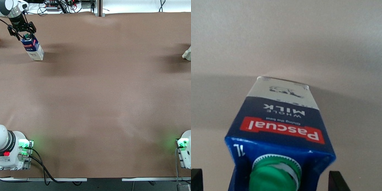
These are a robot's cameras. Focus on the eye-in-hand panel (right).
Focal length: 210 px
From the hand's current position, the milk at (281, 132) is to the right.
